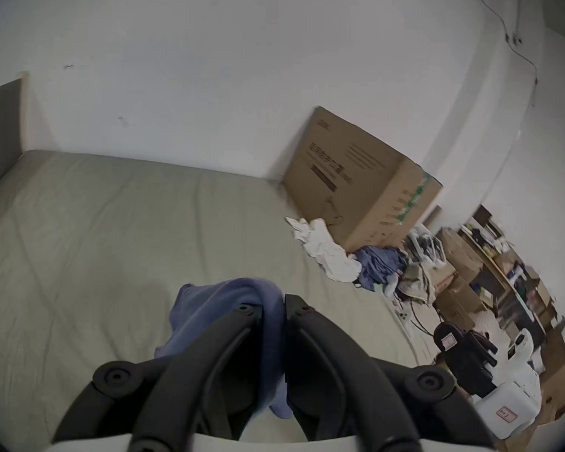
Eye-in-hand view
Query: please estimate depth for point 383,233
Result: 91.0 cm
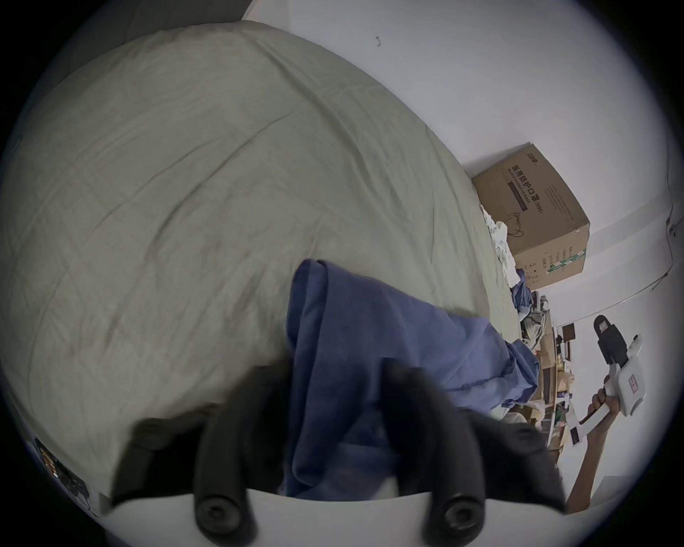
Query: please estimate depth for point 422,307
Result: 16.8 cm
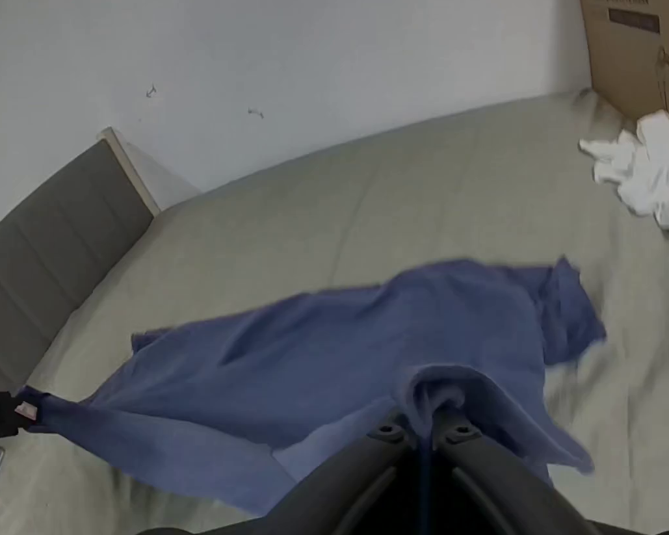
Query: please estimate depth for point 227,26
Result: 88.3 cm
